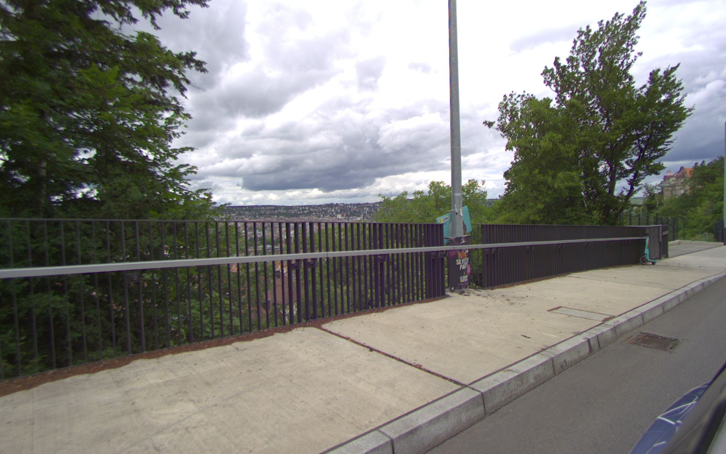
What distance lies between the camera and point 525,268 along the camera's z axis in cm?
924

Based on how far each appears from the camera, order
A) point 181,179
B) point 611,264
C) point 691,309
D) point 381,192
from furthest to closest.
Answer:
point 381,192 > point 611,264 > point 181,179 > point 691,309

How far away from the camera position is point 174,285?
9429 mm

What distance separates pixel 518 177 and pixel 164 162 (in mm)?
13236

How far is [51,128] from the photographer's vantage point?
795 centimetres

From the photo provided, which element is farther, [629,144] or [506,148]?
[629,144]

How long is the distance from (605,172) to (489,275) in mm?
10898

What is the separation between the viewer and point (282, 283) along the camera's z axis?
57.1 meters

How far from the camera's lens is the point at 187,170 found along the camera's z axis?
9.06m

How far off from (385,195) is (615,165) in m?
24.0

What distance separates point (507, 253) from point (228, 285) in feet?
23.6

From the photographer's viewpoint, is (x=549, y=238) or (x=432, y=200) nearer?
(x=549, y=238)

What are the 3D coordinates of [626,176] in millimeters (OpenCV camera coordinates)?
(9841, -1813, 14814)

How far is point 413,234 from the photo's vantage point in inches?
259

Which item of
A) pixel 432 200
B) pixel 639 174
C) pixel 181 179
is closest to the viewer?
pixel 181 179

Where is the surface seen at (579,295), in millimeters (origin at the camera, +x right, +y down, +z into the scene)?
(4038, 1228, 7385)

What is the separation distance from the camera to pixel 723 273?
1195 centimetres

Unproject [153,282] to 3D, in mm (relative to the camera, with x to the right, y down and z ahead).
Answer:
(-4793, 1215, 8876)

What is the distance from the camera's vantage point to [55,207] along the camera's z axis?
255 inches

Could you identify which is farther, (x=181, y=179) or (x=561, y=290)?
(x=181, y=179)

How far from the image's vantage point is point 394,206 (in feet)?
120

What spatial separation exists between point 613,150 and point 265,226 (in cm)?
1518

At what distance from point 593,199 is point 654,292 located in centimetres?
851
